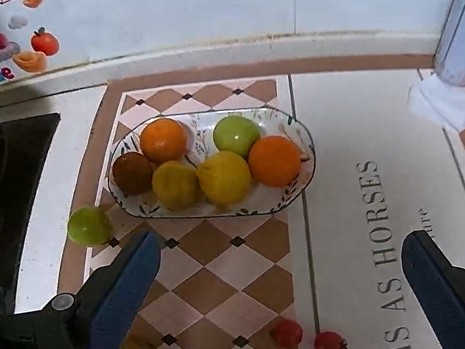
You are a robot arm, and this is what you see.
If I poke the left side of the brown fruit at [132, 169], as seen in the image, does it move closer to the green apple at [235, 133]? Yes
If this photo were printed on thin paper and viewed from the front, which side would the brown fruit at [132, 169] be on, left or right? Left
